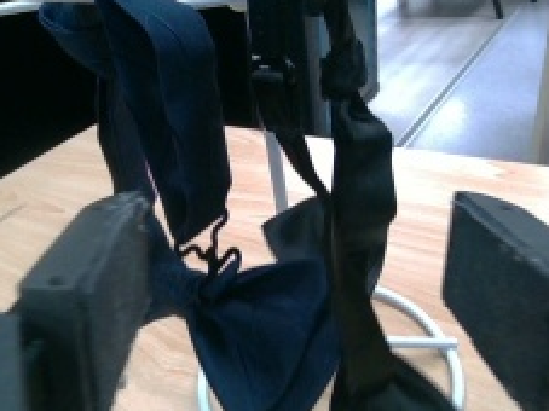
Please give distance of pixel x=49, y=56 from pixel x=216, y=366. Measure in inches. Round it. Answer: 50 in
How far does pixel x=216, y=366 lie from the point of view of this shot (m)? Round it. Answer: 0.15 m
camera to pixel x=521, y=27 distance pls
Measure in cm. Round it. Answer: 275 cm
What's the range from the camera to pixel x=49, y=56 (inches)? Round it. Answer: 49 in
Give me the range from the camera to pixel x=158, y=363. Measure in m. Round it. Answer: 0.30 m
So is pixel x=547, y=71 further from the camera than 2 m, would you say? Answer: No
